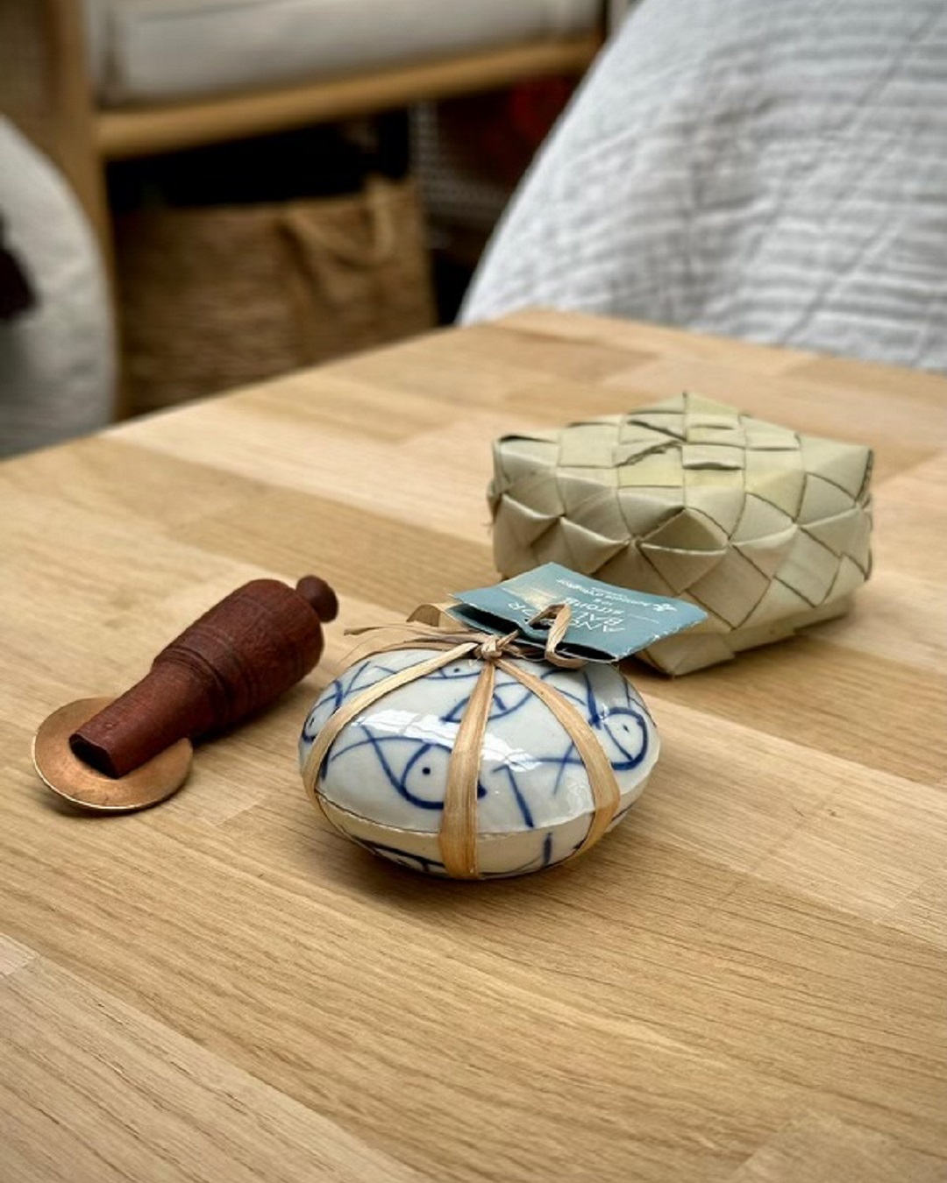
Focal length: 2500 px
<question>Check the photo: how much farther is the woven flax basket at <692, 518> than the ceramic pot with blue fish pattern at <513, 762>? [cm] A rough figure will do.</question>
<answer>10 centimetres.</answer>
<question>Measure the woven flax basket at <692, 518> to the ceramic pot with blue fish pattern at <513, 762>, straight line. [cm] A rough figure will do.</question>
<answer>12 centimetres.</answer>
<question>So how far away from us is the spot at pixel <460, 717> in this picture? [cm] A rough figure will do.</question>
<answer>55 centimetres.</answer>
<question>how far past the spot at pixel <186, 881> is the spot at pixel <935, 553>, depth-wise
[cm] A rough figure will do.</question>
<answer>18 centimetres.</answer>
